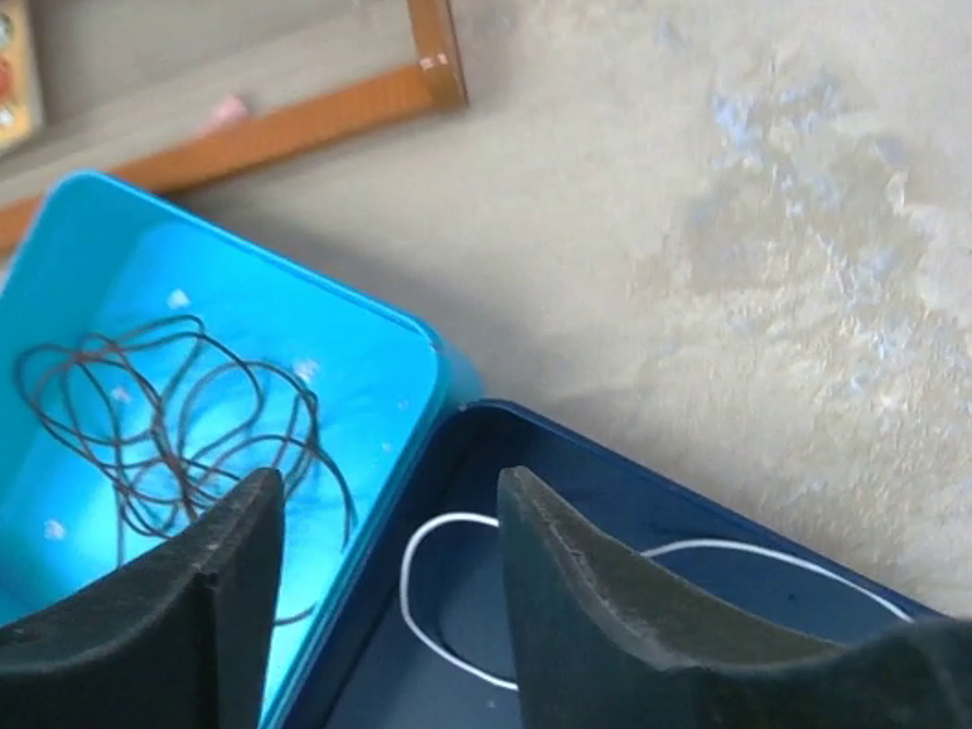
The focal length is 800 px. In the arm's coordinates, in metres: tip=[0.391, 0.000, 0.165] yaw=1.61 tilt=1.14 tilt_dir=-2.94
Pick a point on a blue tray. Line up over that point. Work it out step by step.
Blue tray: pixel (391, 702)
Going straight down, the gripper lands at: (534, 528)
Offset right in the picture ≈ -0.055 m
Offset up in the picture ≈ -0.063 m
Picture right, in the arm's axes = (cos(yaw), sin(yaw)) = (cos(1.61), sin(1.61)) = (-0.039, 0.999)
Picture up, in the arm's axes = (-sin(yaw), cos(yaw)) = (-0.999, -0.039)
Move = offset right · picture right + offset up · picture up = -0.055 · (-0.039, 0.999) + (-0.063) · (-0.999, -0.039) = (0.065, -0.052) m
Goal = tip + move = (0.391, 0.000) + (0.065, -0.052) = (0.456, -0.052) m
Distance to move = √(0.065² + (-0.052)²) = 0.083 m
Already lined up (within 0.02 m)? 0.083 ≥ 0.02, so no
